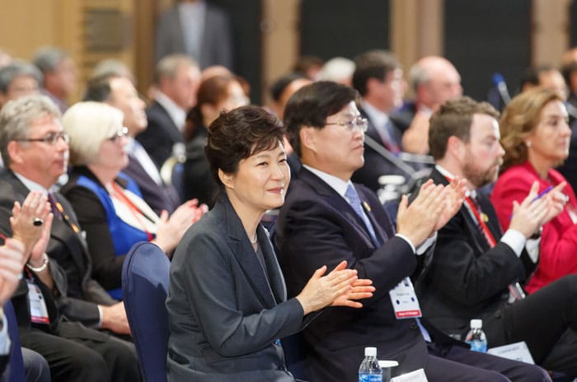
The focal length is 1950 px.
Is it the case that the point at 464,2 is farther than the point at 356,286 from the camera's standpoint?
Yes

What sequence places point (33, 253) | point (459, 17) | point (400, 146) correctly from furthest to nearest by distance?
point (459, 17)
point (400, 146)
point (33, 253)

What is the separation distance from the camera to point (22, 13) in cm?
1706

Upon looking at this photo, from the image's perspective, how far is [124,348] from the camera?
22.9ft

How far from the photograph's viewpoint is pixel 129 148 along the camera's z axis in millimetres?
10273

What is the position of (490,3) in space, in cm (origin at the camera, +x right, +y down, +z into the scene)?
(189, -175, 1817)

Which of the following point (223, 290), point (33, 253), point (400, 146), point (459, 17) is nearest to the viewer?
point (223, 290)

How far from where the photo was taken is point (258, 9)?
1858 cm

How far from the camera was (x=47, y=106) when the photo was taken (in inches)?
302

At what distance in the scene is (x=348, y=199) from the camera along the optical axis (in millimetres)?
6575

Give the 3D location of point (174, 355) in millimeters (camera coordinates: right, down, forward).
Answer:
(-321, 462, 5482)

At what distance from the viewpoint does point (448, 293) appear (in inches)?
279

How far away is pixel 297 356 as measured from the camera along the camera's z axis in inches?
253

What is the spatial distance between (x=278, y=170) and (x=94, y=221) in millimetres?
2395

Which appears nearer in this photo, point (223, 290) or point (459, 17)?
point (223, 290)

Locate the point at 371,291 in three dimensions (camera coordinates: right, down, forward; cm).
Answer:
(25, 31, 595)

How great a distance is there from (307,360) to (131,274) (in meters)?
1.04

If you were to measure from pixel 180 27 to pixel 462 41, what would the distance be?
2648 millimetres

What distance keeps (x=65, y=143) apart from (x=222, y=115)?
7.01ft

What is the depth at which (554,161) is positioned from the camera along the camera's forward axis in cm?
863

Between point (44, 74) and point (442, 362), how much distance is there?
9.36 metres

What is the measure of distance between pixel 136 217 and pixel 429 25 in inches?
408
